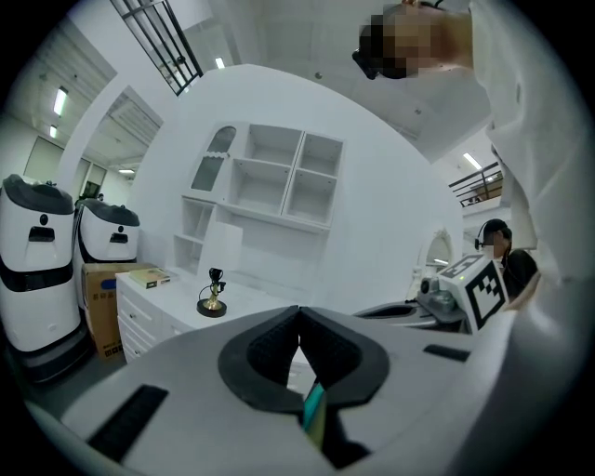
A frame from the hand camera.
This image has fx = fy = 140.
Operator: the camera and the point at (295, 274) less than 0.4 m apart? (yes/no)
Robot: no
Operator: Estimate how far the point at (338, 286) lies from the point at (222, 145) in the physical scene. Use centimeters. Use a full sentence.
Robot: The 3D distance between the point at (222, 145) and the point at (338, 286) comes to 135.2 cm.
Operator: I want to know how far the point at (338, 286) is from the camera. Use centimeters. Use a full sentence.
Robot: In this image, the depth of the point at (338, 286) is roughly 101.4 cm.
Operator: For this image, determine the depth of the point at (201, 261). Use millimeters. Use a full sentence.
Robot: Seen from the camera, the point at (201, 261) lies at a depth of 755 mm.
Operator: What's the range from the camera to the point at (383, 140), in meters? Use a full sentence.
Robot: The point at (383, 140) lies at roughly 1.188 m from the camera.
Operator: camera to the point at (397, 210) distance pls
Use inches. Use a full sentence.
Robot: The estimated depth of the point at (397, 210) from the camera is 43.5 in.
